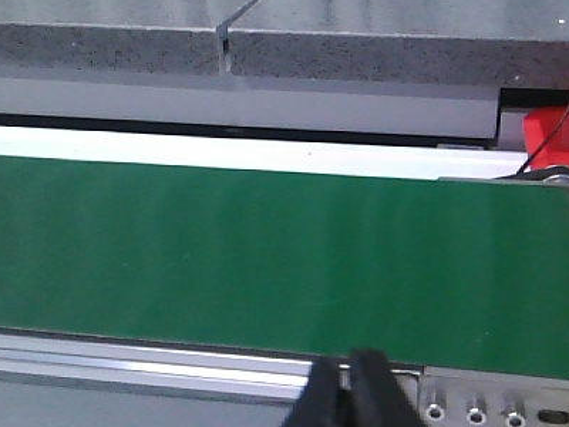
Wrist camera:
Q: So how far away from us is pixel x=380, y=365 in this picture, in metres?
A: Around 0.11 m.
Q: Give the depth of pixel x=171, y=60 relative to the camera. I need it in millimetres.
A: Close to 580 mm.
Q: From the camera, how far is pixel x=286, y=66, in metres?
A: Roughly 0.56 m from the viewpoint.
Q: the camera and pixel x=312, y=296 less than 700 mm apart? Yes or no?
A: Yes.
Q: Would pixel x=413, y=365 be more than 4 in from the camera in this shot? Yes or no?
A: Yes.
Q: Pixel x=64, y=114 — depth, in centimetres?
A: Roughly 65 cm.
